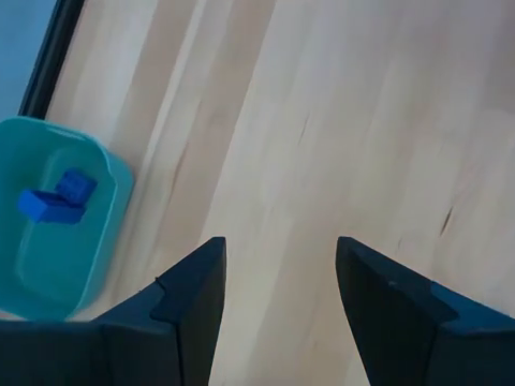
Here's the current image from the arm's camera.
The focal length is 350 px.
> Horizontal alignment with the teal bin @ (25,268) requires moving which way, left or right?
left
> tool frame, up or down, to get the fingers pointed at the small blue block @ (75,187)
down
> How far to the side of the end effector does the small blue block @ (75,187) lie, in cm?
20 to the left
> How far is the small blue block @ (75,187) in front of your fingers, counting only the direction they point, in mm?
272
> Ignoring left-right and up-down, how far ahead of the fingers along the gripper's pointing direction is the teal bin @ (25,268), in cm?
25
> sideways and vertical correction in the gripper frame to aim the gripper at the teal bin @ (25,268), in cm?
27 to the left, 16 down
